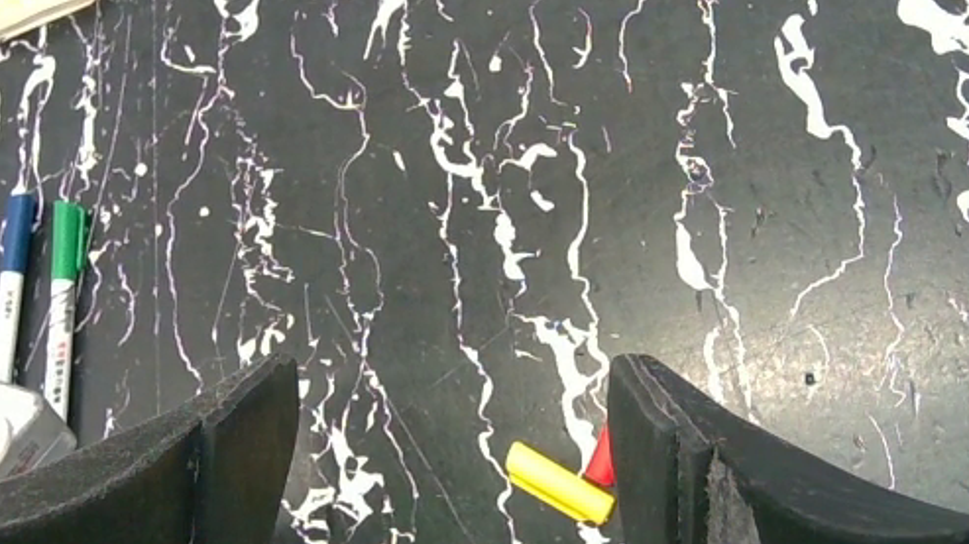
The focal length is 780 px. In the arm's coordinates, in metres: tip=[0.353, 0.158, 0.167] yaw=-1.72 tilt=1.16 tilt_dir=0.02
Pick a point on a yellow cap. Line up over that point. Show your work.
Yellow cap: at (533, 472)
Where the gripper would land: (605, 423)
Offset right in the image ~ -0.026 m
Offset up in the image ~ -0.018 m
Image right, in the arm's axes = (cos(yaw), sin(yaw)) = (cos(-1.72), sin(-1.72)) = (-0.149, -0.989)
Image up, in the arm's axes = (-sin(yaw), cos(yaw)) = (0.989, -0.149)
Move = offset right * image right + offset up * image up = -0.026 * (-0.149, -0.989) + (-0.018) * (0.989, -0.149) = (-0.014, 0.028) m
Goal = tip + move = (0.353, 0.158) + (-0.014, 0.028) = (0.339, 0.186) m
Distance to move = sqrt((-0.014)**2 + 0.028**2) = 0.031 m
Lined up before the move (within 0.02 m)? 0.031 >= 0.02, so no
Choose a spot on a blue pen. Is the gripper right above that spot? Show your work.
Blue pen: at (22, 207)
Where the gripper would land: (605, 423)
Offset right in the image ~ -0.294 m
Offset up in the image ~ 0.116 m
Image right, in the arm's axes = (cos(yaw), sin(yaw)) = (cos(-1.72), sin(-1.72)) = (-0.149, -0.989)
Image up, in the arm's axes = (-sin(yaw), cos(yaw)) = (0.989, -0.149)
Move = offset right * image right + offset up * image up = -0.294 * (-0.149, -0.989) + 0.116 * (0.989, -0.149) = (0.159, 0.273) m
Goal = tip + move = (0.353, 0.158) + (0.159, 0.273) = (0.512, 0.431) m
Distance to move = sqrt(0.159**2 + 0.273**2) = 0.316 m
Lined up (within 0.02 m)? 0.316 >= 0.02, so no
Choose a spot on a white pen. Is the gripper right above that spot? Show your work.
White pen: at (69, 217)
Where the gripper would land: (605, 423)
Offset right in the image ~ -0.261 m
Offset up in the image ~ 0.105 m
Image right, in the arm's axes = (cos(yaw), sin(yaw)) = (cos(-1.72), sin(-1.72)) = (-0.149, -0.989)
Image up, in the arm's axes = (-sin(yaw), cos(yaw)) = (0.989, -0.149)
Move = offset right * image right + offset up * image up = -0.261 * (-0.149, -0.989) + 0.105 * (0.989, -0.149) = (0.143, 0.242) m
Goal = tip + move = (0.353, 0.158) + (0.143, 0.242) = (0.496, 0.400) m
Distance to move = sqrt(0.143**2 + 0.242**2) = 0.281 m
Lined up (within 0.02 m)? 0.281 >= 0.02, so no
